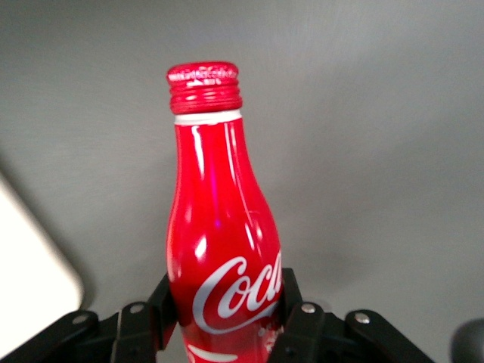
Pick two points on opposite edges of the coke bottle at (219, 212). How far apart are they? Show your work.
Physical size ≈ 4.1 cm
Opposite edges: (171, 213), (270, 211)
Apparent size = √((270 - 171)² + (213 - 211)²) = 99 px
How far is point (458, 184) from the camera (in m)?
0.26
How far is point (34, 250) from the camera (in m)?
0.26
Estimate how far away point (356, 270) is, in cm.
27.4
